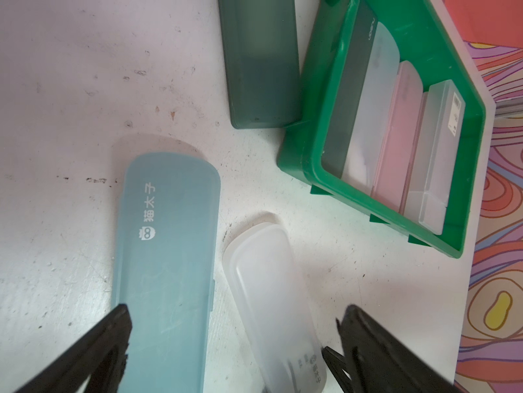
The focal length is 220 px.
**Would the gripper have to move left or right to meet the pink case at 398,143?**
That's right.

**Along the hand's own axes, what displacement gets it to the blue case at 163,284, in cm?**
You'd move 5.4 centimetres to the left, 4.4 centimetres down and 5.6 centimetres forward.

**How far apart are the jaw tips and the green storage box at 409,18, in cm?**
Roughly 37.2 centimetres.

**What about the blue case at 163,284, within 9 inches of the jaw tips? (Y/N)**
Y

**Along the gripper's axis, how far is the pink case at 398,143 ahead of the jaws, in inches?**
Still 9.6 inches.

